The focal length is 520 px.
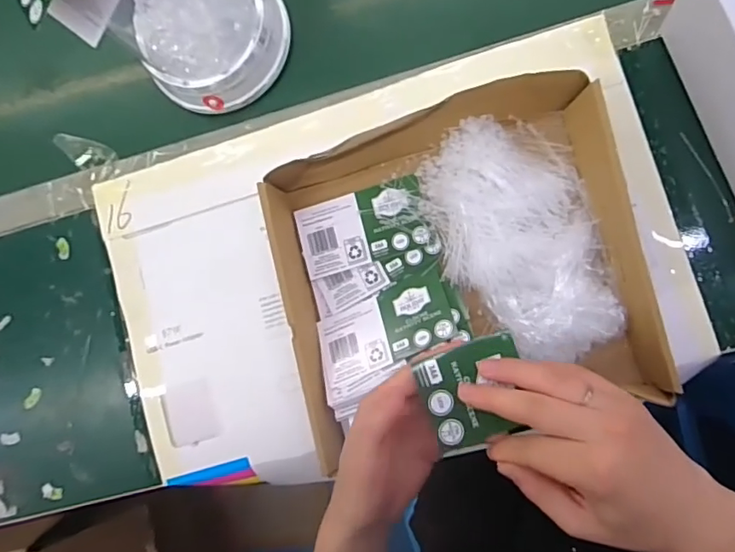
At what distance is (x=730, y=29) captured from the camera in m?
0.350

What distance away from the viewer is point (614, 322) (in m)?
0.410

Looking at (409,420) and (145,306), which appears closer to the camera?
(409,420)

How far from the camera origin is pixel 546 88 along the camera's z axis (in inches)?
17.31

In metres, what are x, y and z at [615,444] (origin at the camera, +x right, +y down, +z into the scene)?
(0.140, 0.095, 0.271)

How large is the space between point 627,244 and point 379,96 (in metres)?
0.276

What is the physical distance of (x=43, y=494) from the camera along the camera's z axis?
58.3 cm

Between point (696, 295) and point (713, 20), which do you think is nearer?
point (713, 20)

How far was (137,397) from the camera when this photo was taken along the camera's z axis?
22.22 inches

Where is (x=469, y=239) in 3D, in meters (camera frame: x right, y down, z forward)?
(0.092, -0.032, 0.450)

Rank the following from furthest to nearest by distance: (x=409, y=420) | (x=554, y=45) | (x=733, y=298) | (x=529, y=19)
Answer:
(x=529, y=19), (x=554, y=45), (x=733, y=298), (x=409, y=420)

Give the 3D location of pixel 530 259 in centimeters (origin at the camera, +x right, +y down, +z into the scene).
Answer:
(14.5, -1.4, 43.9)

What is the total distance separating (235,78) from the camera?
1.770 feet

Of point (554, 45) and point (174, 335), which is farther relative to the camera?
point (174, 335)

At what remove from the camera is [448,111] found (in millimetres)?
471

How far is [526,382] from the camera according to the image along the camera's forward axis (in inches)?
12.12

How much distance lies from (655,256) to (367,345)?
27.3 cm

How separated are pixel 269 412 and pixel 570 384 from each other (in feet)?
1.063

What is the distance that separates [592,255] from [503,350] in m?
0.162

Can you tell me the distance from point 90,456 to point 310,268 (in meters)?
0.304

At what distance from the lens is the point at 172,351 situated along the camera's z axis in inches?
21.95

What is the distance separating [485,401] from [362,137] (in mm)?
283

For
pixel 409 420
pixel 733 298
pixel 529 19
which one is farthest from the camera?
pixel 529 19
